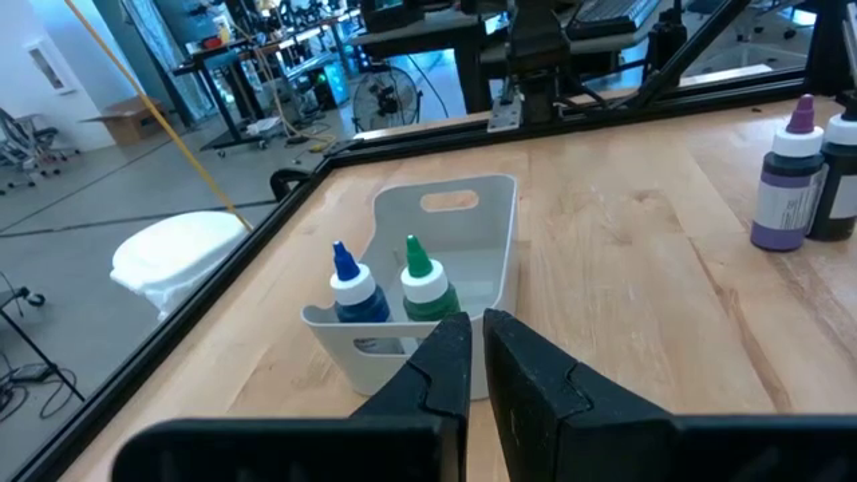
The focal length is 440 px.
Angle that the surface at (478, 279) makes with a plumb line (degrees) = 89
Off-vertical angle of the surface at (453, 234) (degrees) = 1
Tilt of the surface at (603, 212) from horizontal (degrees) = 0
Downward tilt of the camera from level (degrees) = 31
